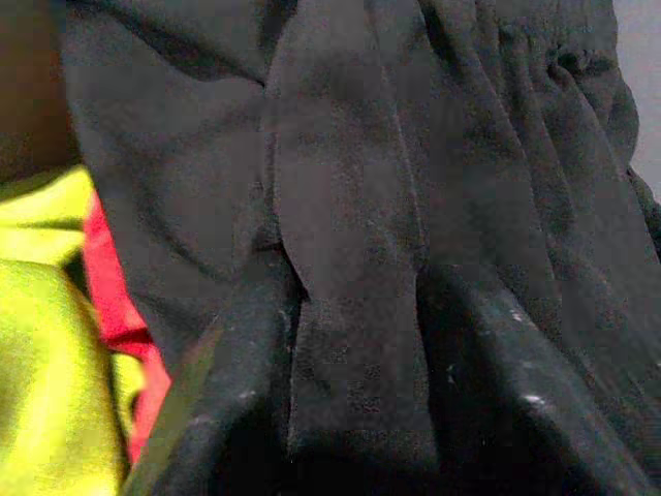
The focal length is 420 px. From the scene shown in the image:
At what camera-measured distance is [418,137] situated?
0.11 metres

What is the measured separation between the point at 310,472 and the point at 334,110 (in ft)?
0.24

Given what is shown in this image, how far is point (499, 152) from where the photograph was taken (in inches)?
5.08

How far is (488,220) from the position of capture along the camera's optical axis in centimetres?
11.5

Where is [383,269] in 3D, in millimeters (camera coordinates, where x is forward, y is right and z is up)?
(77, 9, -4)

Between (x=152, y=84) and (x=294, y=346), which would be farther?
(x=152, y=84)

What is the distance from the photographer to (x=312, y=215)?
8.0 centimetres

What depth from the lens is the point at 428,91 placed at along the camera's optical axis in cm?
11.7

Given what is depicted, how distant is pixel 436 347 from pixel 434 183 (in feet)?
0.17

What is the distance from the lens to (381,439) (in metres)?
0.07

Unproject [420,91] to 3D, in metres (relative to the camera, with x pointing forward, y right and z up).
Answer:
(0.115, 0.024, 0.044)

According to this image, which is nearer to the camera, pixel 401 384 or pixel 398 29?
pixel 401 384

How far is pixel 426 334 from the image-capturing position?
0.250ft

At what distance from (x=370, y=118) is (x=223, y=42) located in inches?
1.74

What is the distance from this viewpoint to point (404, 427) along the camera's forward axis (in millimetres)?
76

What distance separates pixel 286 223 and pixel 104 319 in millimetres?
52

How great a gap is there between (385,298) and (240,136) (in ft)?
0.18

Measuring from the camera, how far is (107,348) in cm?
9.7

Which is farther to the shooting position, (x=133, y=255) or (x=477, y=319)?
(x=133, y=255)

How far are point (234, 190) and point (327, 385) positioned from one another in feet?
0.16

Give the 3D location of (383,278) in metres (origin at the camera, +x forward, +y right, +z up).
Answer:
(0.076, 0.009, -0.005)
